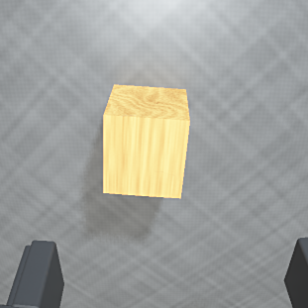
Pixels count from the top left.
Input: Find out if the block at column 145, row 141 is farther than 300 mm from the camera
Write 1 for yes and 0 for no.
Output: 0
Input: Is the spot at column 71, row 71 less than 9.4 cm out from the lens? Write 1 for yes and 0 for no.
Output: 0
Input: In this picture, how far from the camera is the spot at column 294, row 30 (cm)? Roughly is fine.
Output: Around 15 cm
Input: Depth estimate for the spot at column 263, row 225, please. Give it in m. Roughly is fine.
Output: Around 0.20 m
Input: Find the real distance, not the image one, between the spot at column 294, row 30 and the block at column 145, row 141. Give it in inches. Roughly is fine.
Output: Around 3 in
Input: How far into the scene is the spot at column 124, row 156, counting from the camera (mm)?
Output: Around 147 mm
